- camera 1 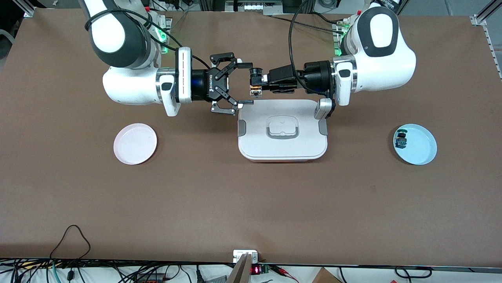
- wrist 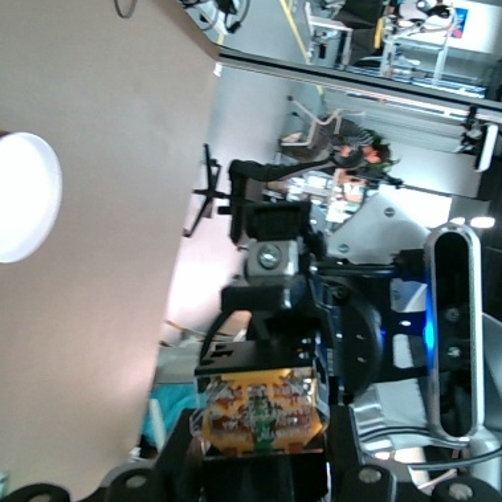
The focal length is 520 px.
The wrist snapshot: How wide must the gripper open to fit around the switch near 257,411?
0.8 in
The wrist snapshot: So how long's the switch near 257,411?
1.2 in
